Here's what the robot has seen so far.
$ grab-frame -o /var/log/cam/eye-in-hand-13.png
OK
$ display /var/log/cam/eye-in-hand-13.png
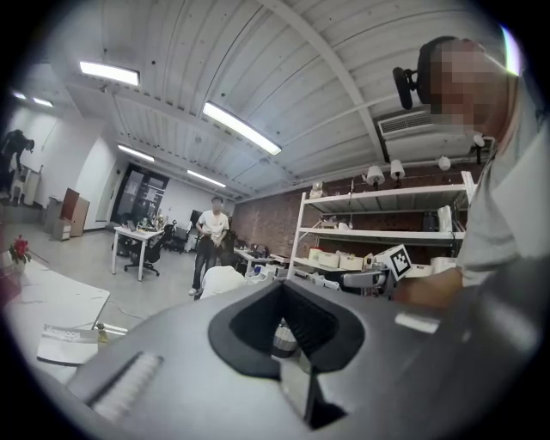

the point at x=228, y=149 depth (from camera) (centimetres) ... 259
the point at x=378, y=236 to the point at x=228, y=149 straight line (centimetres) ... 311
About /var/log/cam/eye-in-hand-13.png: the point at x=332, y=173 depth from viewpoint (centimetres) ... 232
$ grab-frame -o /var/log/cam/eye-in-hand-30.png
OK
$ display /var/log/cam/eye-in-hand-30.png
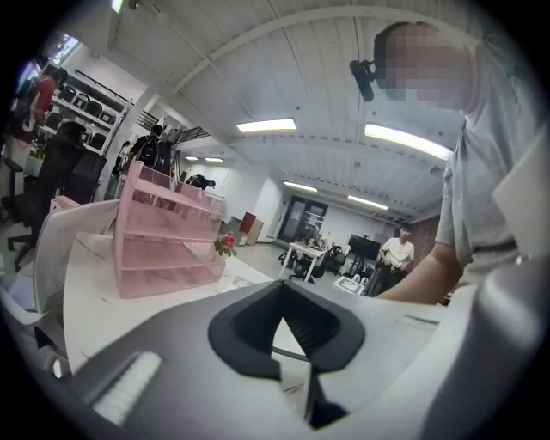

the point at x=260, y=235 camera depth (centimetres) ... 476
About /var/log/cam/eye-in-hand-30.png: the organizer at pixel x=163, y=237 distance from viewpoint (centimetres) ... 22
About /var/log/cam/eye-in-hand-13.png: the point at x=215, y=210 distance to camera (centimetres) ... 203
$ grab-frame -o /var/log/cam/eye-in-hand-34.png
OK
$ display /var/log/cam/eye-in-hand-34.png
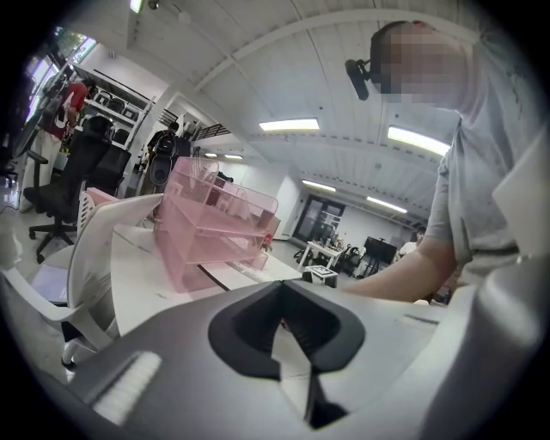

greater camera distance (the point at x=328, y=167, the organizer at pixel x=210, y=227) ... point at x=328, y=167
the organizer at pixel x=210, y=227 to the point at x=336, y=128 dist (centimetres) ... 272
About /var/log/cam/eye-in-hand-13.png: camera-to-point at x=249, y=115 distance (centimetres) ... 166
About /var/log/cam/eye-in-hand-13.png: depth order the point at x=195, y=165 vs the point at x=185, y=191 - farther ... point at x=185, y=191
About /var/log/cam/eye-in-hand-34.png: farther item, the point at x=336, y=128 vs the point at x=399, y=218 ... point at x=399, y=218
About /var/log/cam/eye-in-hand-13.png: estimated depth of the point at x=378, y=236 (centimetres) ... 110
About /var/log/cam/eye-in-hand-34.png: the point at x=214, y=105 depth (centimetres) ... 241
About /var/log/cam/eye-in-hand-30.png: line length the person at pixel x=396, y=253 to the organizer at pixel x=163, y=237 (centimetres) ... 241
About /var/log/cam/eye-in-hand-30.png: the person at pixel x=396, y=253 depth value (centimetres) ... 149
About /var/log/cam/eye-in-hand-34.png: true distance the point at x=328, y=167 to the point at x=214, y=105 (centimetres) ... 350
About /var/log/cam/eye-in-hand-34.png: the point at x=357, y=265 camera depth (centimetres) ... 428
